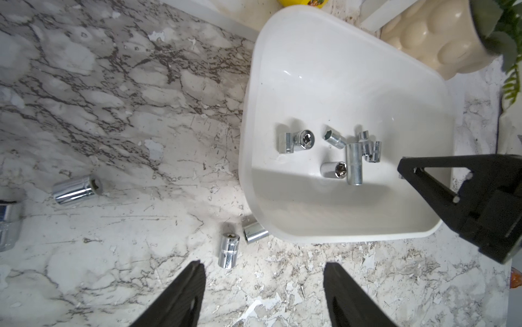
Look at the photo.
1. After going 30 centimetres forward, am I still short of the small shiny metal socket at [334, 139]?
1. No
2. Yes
1. No
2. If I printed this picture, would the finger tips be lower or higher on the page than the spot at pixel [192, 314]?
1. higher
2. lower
1. higher
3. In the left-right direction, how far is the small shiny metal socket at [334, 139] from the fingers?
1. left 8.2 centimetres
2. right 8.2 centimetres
2. right 8.2 centimetres
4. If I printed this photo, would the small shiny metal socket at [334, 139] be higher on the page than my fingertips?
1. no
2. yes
2. yes
